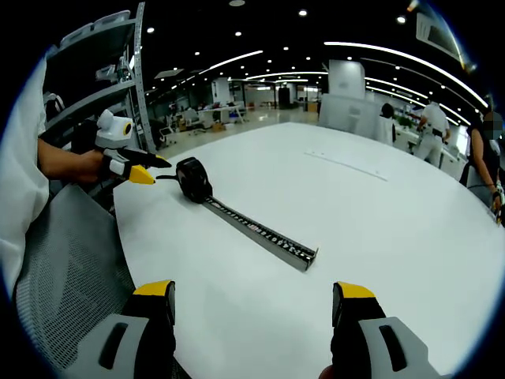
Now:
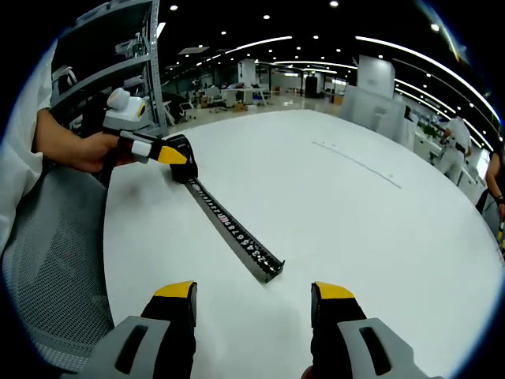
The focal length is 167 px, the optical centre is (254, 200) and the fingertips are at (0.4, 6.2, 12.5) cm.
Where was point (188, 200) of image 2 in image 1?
[210, 216]
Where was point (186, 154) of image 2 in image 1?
[201, 175]
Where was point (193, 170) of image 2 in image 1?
[208, 190]
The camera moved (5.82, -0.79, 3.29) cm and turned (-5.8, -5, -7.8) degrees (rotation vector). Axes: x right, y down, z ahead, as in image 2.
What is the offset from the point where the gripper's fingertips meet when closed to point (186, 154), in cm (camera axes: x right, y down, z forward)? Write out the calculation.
In image 1: (201, 175)
Lens distortion: too large to triangulate
Estimated depth: about 29.4 cm
Right of the camera: about -13.1 cm
Down from the camera: about -8.8 cm
From the fingertips = (right, down, depth) - fingertips = (-13.1, -8.8, 29.4) - (0.4, 6.2, 12.5) = (-13.5, -15.0, 16.9) cm
Is that point where the fingertips would close? no
